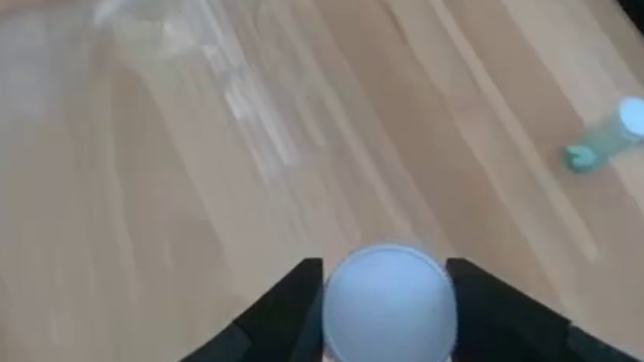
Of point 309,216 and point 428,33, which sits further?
point 428,33

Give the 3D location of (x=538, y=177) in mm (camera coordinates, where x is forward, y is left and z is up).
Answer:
(342, -148, 3)

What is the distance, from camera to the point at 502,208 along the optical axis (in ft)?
1.08

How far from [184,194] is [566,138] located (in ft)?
0.87

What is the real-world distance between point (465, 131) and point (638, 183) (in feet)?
0.43

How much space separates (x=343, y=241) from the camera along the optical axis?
0.853 ft

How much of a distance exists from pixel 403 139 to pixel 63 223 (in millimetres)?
207

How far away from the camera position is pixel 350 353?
0.09 meters

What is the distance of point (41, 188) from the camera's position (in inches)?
9.80

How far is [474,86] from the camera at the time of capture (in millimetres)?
364

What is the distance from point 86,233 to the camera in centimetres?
24.4

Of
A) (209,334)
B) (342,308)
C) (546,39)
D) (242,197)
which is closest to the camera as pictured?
(342,308)

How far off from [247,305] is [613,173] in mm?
273

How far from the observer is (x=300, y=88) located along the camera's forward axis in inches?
11.47

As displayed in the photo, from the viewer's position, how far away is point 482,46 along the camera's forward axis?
1.241ft

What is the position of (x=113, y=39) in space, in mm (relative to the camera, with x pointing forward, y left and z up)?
(286, 116, 78)

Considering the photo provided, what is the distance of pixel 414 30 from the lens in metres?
0.38

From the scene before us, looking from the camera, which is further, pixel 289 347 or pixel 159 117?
pixel 159 117

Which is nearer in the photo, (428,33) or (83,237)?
(83,237)

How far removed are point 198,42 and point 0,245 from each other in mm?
146

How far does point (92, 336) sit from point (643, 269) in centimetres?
33.1

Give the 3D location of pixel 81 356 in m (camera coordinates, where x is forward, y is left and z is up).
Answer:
(0.222, 0.106, -0.078)

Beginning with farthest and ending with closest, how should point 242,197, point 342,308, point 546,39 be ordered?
point 546,39 > point 242,197 > point 342,308
